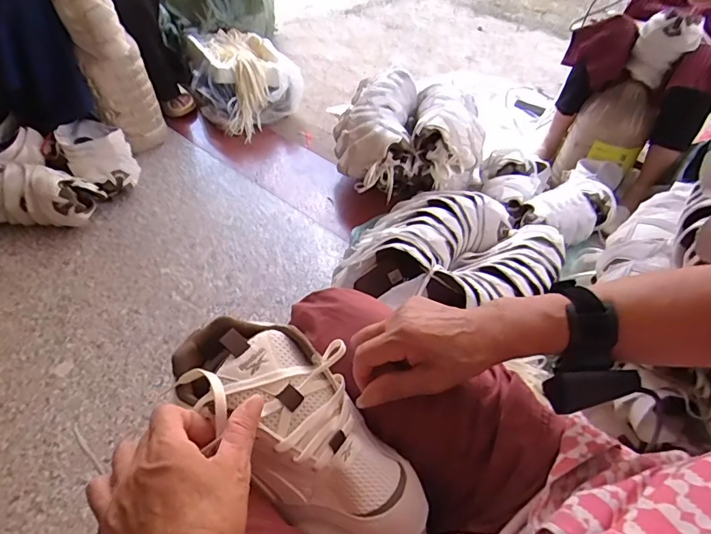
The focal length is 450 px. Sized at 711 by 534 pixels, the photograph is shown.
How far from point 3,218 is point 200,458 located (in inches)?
43.52

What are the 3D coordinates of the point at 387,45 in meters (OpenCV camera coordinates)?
(0.166, -1.135, 2.319)

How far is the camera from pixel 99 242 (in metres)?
1.095

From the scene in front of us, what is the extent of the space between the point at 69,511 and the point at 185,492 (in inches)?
24.36

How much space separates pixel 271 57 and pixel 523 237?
1.075 m

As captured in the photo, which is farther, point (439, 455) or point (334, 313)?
point (334, 313)

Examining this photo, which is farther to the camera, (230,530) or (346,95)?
(346,95)

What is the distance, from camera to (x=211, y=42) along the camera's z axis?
1.557m

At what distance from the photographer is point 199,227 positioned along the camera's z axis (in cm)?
115.4

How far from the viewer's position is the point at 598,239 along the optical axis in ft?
4.251

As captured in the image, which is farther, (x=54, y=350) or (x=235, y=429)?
(x=54, y=350)

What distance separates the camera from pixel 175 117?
1.455 metres

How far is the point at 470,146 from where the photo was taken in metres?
1.165

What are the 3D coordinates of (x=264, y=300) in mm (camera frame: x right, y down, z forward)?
(-200, 74, 991)

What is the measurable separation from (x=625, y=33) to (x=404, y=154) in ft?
2.287

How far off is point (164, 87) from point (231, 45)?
0.346 m

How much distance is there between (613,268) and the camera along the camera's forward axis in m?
0.728

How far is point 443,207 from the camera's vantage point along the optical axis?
3.397 ft

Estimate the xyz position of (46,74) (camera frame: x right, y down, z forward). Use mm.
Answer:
(-764, -476, 1117)

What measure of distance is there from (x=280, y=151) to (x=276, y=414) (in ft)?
3.968

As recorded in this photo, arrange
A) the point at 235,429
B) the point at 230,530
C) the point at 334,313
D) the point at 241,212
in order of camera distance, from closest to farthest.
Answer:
1. the point at 230,530
2. the point at 235,429
3. the point at 334,313
4. the point at 241,212

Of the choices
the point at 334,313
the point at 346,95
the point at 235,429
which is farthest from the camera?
the point at 346,95

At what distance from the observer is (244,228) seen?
1.160 m
